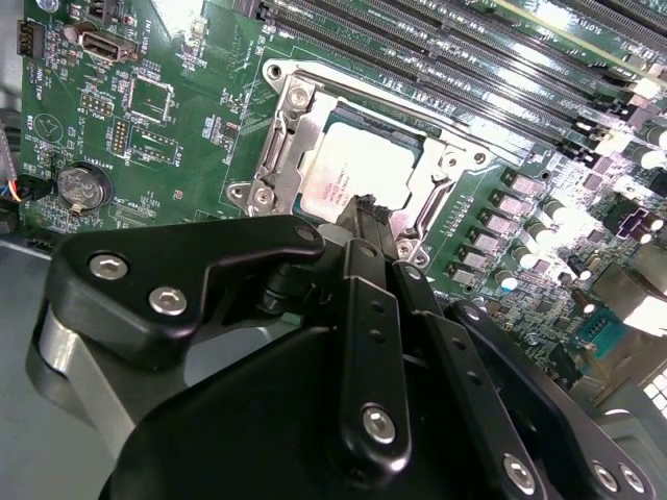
From where this photo was taken, how far away is the spot at (x=581, y=176)? Answer in a sentence. The depth is 18.4 centimeters.
How far apart, point to point, are the spot at (x=220, y=163) and the spot at (x=581, y=176)? Tell me briefly. About 16.2 centimeters apart.
So how far is the spot at (x=429, y=111) from the spot at (x=75, y=163)? Tell me briefly. Straight line: 15.7 centimeters.
Which object, the spot at (x=265, y=258) or the spot at (x=123, y=145), has more distance to the camera? Answer in a sentence. The spot at (x=123, y=145) is further.
How far into the scene is the spot at (x=220, y=163), counting from the camera? Answer in a sentence. I'd estimate 18.4 centimeters.
Give me the range from the camera to the spot at (x=648, y=261). Tell me briefly. 19.3 centimeters.
What's the distance to the spot at (x=429, y=111) from the camera position? Tell me briefly. Around 17.0 centimeters.
